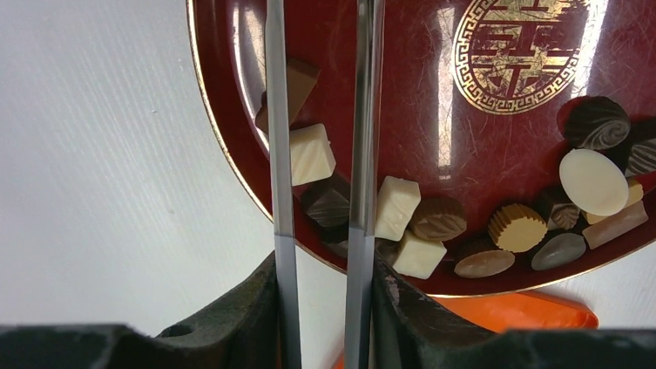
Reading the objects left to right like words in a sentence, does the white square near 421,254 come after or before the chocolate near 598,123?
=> before
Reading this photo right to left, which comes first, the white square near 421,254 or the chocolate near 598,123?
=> the chocolate
